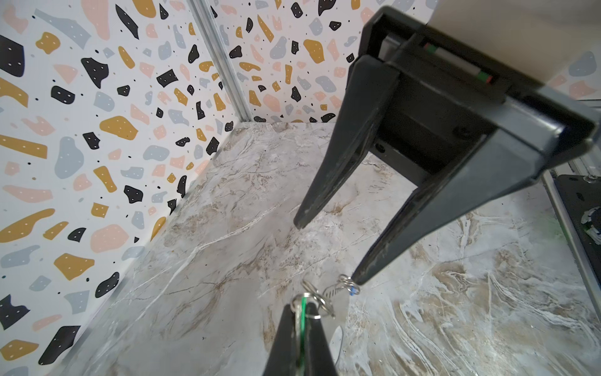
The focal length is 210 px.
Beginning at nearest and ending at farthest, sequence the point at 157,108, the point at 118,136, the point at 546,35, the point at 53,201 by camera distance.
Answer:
the point at 546,35 → the point at 53,201 → the point at 118,136 → the point at 157,108

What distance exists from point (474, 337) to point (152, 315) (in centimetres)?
48.8

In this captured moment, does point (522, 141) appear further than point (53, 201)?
No

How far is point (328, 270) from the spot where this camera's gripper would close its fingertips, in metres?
0.268

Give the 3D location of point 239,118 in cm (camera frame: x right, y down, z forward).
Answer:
(-19.9, -26.1, 73.9)

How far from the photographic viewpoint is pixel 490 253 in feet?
1.028

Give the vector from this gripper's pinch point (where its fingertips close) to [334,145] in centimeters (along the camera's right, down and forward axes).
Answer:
(1.9, -7.4, 0.4)

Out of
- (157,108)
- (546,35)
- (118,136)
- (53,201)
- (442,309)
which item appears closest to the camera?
(546,35)

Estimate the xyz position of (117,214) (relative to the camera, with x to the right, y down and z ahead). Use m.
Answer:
(-0.368, 0.031, 0.433)

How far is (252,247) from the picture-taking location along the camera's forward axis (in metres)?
0.406

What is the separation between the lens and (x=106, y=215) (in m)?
0.415

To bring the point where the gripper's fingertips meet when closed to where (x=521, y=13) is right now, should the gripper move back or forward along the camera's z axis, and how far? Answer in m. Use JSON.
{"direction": "back", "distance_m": 0.022}

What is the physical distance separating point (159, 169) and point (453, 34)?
0.570m

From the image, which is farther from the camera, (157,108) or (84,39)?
(157,108)

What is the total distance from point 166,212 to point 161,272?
0.163 metres

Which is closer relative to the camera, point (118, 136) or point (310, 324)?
point (310, 324)

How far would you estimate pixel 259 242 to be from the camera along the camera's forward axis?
1.343ft

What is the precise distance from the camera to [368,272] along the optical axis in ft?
0.304

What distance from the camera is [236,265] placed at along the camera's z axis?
0.390m

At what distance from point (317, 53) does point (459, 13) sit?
1.745 feet

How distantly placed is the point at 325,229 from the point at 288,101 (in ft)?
1.445

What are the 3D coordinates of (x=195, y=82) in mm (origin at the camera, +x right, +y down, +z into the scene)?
(-270, -290, 564)

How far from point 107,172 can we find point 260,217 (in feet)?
1.005

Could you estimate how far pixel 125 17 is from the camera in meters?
0.407

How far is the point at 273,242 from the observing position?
0.403 m

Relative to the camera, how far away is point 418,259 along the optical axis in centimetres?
32.9

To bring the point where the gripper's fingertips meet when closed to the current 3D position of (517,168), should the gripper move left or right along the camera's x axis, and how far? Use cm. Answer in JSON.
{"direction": "right", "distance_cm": 8.1}
